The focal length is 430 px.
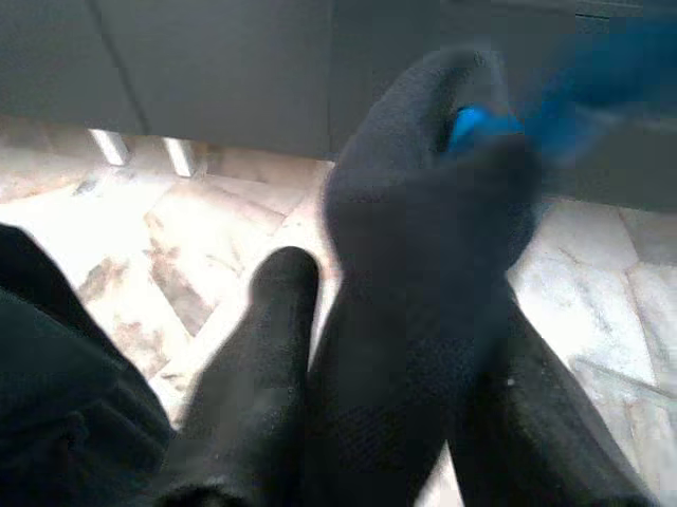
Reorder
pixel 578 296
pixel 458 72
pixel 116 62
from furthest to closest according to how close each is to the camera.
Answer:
pixel 578 296, pixel 116 62, pixel 458 72

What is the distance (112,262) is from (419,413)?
996 mm

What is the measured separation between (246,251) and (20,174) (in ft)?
2.086

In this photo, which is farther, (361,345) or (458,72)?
(458,72)

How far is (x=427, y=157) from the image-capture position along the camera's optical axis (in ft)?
0.263

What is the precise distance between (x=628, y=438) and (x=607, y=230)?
1.522 feet

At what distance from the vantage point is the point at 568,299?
0.887 metres

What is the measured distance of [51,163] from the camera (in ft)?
3.527

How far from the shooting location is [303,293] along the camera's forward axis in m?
0.081

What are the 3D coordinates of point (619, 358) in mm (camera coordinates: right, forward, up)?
(549, 820, -202)

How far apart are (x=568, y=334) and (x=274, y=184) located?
2.425ft

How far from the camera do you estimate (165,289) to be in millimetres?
885

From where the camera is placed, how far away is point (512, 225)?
0.059 m

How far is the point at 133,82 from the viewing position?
2.466 ft

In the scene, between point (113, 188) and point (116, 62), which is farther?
point (113, 188)

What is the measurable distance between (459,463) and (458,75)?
0.087m

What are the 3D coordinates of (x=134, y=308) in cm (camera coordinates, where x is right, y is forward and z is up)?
(-41.5, 86.0, -11.0)

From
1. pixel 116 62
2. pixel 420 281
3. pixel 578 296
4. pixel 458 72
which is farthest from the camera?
pixel 578 296

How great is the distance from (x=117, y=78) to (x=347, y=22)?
44.4cm

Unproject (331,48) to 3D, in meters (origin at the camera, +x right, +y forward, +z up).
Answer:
(-0.010, 0.612, 0.302)

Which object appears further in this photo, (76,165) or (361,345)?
(76,165)

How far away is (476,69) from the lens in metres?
0.108

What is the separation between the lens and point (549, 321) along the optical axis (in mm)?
861
